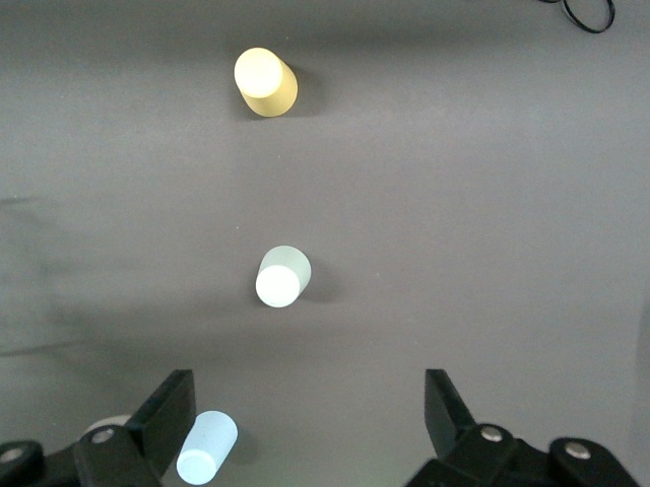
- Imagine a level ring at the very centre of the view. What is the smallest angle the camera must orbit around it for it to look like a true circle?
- 10 deg
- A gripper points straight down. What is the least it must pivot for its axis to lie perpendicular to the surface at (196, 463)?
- 1 deg
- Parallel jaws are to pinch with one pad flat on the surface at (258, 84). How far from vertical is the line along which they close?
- 4 deg
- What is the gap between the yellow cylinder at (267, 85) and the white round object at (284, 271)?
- 17.9 cm
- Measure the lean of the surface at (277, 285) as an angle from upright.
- 89 deg
